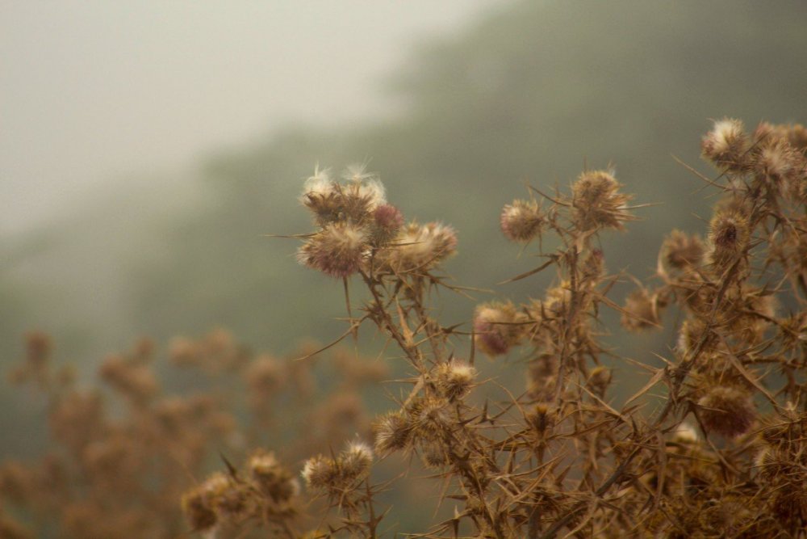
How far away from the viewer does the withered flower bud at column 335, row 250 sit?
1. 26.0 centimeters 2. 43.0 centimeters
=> 2
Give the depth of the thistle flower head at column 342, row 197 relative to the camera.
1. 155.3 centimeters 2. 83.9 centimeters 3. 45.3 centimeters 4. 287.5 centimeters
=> 3
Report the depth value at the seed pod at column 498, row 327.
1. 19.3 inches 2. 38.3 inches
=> 1
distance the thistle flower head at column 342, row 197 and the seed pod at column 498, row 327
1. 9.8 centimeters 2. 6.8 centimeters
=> 1
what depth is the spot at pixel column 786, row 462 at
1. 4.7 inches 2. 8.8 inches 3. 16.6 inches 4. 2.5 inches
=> 3
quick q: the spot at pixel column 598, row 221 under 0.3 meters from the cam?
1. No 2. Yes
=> 1
